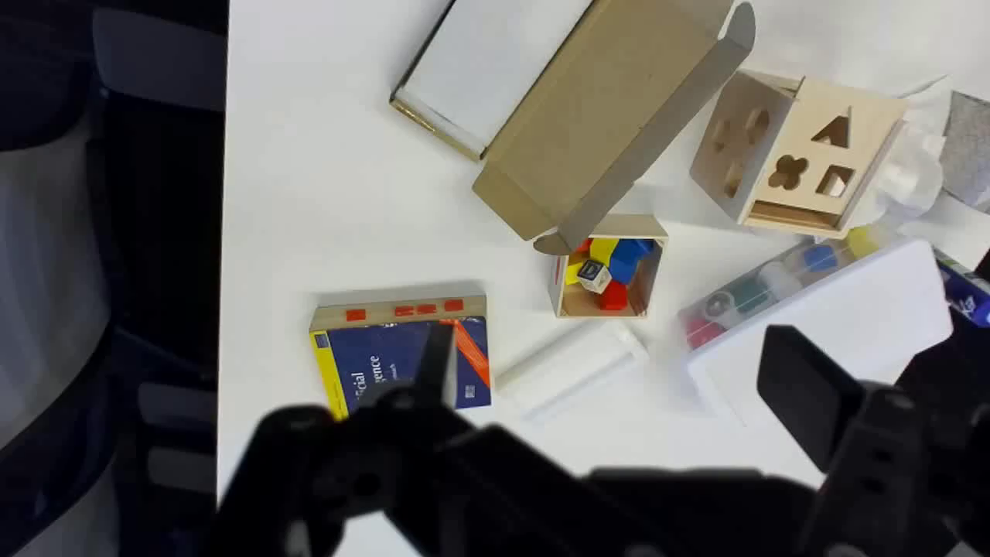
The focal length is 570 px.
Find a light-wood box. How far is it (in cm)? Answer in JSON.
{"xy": [799, 134], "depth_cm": 59.1}
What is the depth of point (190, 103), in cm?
76.6
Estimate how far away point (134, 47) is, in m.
0.724
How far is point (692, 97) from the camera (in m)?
0.543
